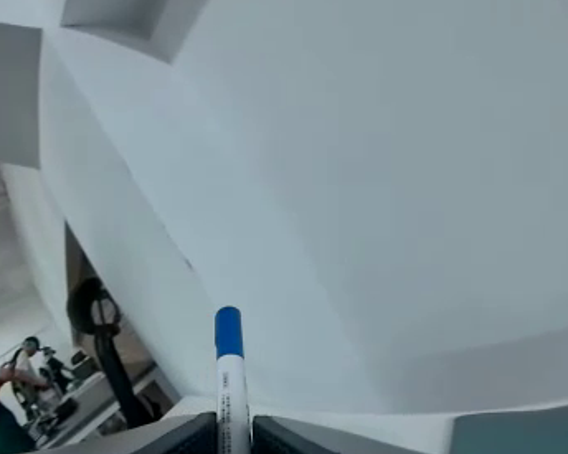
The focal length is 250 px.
### Say the depth of the surface at (33, 332).
277.0 cm.

### Say the depth of the surface at (273, 258).
21.7 cm.

### Say the depth of the surface at (17, 312).
275.7 cm.

### Say the depth of the surface at (162, 200).
26.8 cm.

